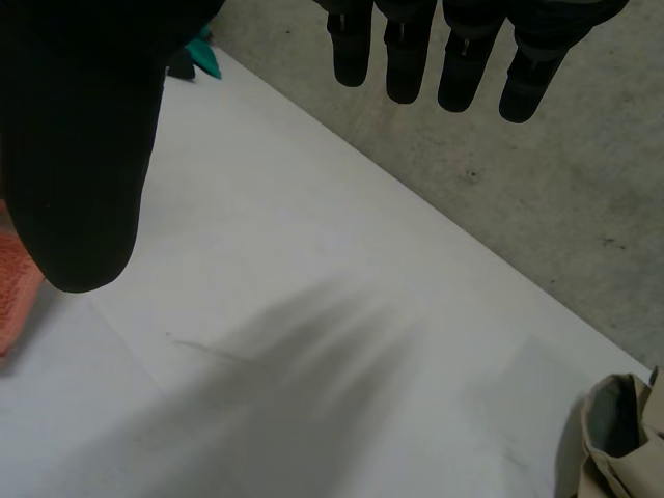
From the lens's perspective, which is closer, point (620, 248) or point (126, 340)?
point (126, 340)

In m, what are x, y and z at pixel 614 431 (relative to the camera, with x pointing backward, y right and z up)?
(-0.307, 0.217, -0.141)

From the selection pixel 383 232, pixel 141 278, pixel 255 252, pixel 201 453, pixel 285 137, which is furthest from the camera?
pixel 285 137

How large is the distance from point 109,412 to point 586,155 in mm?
603

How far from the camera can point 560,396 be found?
14.39 inches

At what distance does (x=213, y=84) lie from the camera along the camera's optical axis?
604 millimetres

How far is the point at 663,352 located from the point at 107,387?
658 millimetres

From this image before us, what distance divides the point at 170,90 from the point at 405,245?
340 mm

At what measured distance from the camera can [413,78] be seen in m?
0.15

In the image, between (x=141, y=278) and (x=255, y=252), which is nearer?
(x=141, y=278)

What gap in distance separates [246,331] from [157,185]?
6.02 inches

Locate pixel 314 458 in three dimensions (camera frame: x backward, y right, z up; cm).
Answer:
(-20.4, -0.7, -10.7)

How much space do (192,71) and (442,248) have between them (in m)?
0.41

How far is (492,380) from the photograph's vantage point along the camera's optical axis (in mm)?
335

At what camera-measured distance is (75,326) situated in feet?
0.65

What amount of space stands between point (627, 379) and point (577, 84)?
38.5 centimetres

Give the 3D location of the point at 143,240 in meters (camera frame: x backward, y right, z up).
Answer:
(-0.269, -0.122, 0.004)

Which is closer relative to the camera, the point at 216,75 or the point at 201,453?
the point at 201,453

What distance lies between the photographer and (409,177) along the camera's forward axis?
2.223 feet

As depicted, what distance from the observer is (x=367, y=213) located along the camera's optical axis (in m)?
0.49

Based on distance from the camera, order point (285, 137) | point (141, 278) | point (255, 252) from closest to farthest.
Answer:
point (141, 278) < point (255, 252) < point (285, 137)

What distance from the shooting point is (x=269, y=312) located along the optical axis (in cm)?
27.2

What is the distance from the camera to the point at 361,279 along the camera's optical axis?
1.189 ft
